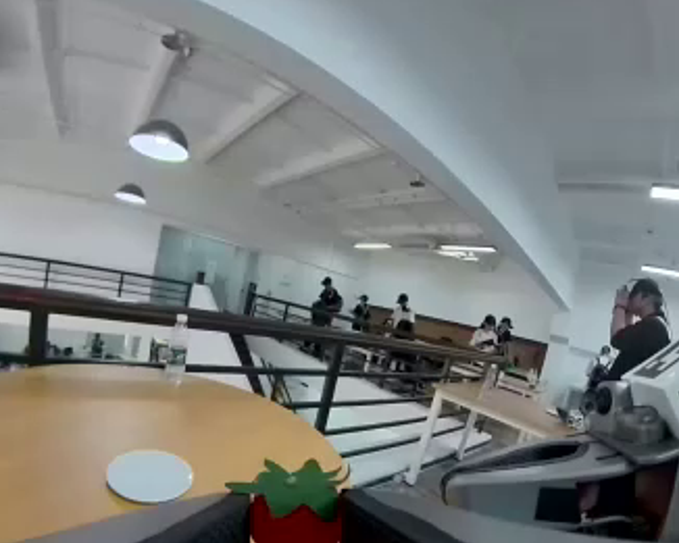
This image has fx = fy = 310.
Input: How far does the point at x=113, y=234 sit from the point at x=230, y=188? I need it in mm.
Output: Somewhere around 2689 mm.
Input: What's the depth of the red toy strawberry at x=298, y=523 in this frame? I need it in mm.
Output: Depth: 86 mm.
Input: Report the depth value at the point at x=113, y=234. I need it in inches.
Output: Estimated at 211.8 in.
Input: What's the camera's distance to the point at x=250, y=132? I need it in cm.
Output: The point at x=250, y=132 sits about 508.2 cm away.
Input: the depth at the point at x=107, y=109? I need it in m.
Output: Estimated at 4.044 m.
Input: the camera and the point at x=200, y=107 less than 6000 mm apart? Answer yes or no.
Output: yes
